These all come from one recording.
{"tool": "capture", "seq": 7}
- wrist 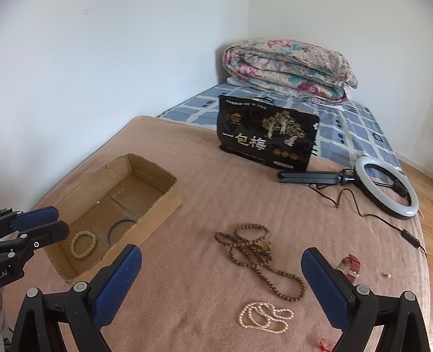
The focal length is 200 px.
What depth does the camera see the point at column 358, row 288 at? It's 2.3 inches away.
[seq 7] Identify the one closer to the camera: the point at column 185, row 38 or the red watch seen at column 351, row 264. The red watch seen at column 351, row 264, by the look of it.
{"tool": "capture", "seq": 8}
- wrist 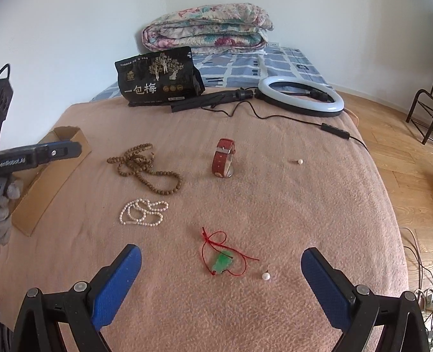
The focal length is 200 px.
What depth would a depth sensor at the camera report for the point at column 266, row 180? 11.3 inches or so.
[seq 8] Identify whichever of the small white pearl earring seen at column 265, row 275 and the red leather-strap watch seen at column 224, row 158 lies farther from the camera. The farther one is the red leather-strap watch.
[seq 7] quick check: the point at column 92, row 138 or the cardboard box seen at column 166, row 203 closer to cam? The cardboard box seen at column 166, row 203 sits closer.
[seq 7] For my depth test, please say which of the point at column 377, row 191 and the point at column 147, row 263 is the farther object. I think the point at column 377, row 191.
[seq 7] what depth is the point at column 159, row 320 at Close to 8.3 inches.
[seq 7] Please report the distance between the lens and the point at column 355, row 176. About 16.5 inches.
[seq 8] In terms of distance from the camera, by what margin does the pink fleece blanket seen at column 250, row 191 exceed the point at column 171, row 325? Approximately 4.6 inches.
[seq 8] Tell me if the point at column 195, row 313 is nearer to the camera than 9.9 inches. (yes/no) yes
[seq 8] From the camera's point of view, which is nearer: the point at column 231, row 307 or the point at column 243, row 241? The point at column 231, row 307 is closer.
